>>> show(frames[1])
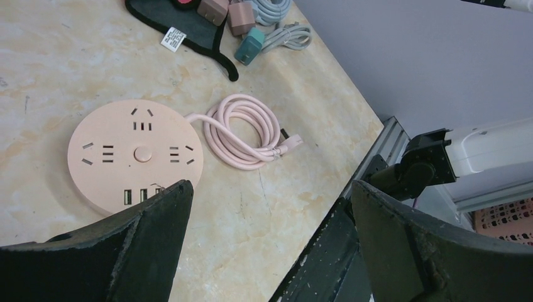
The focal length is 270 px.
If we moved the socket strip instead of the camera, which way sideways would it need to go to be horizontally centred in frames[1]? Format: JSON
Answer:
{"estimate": "right"}
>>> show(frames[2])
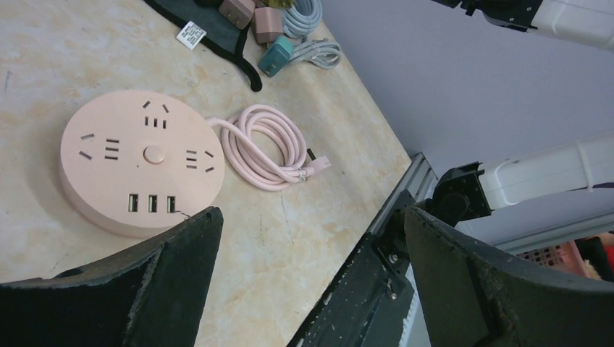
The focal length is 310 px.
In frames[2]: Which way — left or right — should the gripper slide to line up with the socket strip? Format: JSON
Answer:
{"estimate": "left"}
